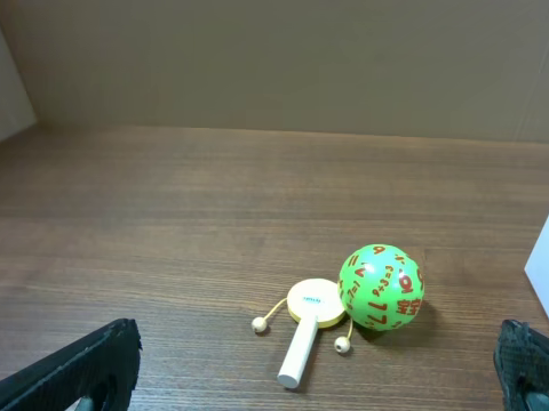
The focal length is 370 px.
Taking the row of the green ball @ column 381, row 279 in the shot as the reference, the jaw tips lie below it.
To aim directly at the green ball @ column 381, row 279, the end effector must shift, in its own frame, down.
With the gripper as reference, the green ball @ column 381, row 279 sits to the right.
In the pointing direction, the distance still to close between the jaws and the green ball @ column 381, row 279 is 14.3 centimeters.
